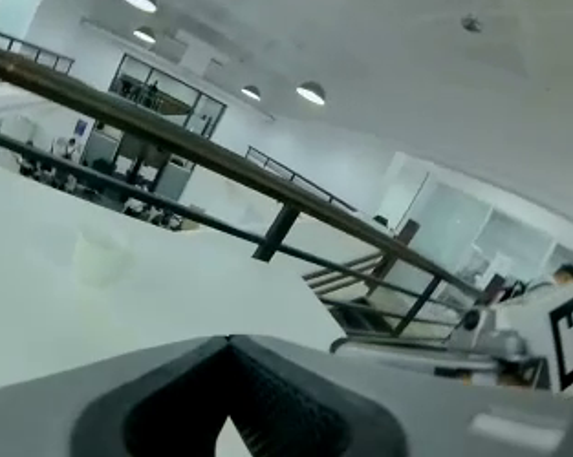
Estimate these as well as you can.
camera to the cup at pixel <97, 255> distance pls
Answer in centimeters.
35.7 centimeters.
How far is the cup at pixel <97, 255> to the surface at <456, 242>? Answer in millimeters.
6732 millimeters.
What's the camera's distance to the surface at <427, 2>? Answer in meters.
2.637 meters.
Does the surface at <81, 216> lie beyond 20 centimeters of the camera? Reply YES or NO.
YES.
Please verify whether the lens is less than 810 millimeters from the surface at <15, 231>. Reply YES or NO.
YES.
